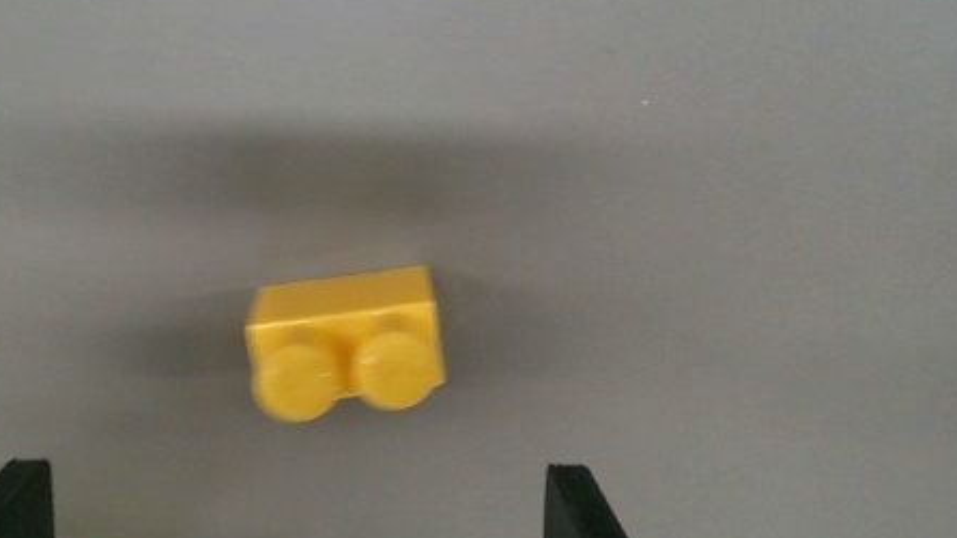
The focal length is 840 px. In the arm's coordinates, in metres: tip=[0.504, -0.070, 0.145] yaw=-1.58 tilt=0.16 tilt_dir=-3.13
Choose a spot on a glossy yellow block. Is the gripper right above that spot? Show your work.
Glossy yellow block: pixel (336, 338)
Going straight down, the gripper lands at: (324, 238)
Error right in the image ≈ 0.004 m
Error up in the image ≈ -0.020 m
Image right, in the arm's axes = (cos(yaw), sin(yaw)) = (cos(-1.58), sin(-1.58)) = (-0.009, -1.000)
Image up, in the arm's axes = (-sin(yaw), cos(yaw)) = (1.000, -0.009)
Move = error right × image right + error up × image up = 0.004 × (-0.009, -1.000) + (-0.020) × (1.000, -0.009) = (-0.020, -0.004) m
Target = tip + move = (0.504, -0.070) + (-0.020, -0.004) = (0.484, -0.074) m
Length of the move = √((-0.020)² + (-0.004)²) = 0.02040 m
Lined up (within 0.02 m)? 0.02040 ≥ 0.02, so no
